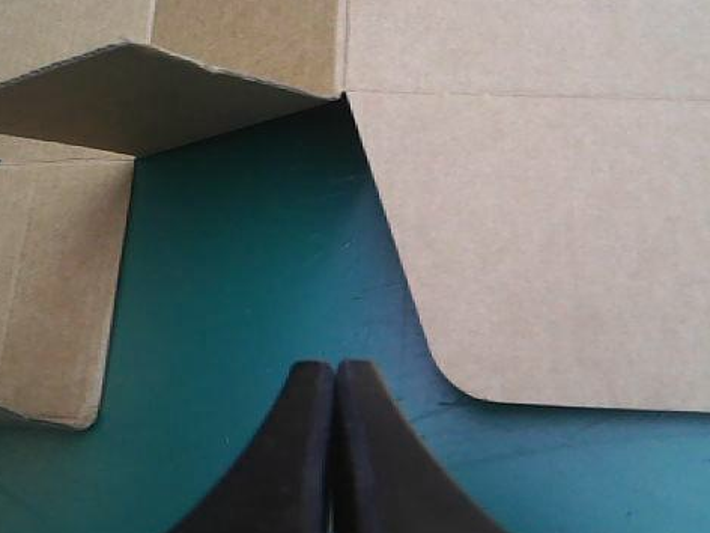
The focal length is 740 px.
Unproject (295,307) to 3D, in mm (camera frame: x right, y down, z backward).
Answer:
(-21, 15, -264)

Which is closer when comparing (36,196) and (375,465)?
(375,465)

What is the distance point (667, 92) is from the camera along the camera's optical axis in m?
0.253

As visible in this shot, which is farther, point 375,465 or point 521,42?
point 521,42

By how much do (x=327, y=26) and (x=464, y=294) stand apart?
121 millimetres

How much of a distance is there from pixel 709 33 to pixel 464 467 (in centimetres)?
16.8

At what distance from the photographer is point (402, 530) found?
7.5 centimetres

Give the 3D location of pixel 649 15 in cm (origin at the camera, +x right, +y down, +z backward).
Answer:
(10.3, -8.8, -26.3)

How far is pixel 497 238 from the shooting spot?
24.1 centimetres

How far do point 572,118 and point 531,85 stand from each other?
19 mm

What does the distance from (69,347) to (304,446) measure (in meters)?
0.208

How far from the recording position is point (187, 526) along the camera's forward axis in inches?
2.95

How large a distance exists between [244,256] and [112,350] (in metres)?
0.059

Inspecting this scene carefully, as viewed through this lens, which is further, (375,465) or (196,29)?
(196,29)

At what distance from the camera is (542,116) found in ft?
0.838

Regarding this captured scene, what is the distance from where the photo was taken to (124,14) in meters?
0.313

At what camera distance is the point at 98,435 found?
10.43 inches

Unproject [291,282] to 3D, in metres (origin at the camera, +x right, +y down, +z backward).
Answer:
(-0.023, 0.006, -0.267)

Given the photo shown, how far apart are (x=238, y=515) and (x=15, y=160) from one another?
0.271 metres

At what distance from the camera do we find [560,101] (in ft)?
0.842

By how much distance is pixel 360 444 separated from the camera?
9.4cm
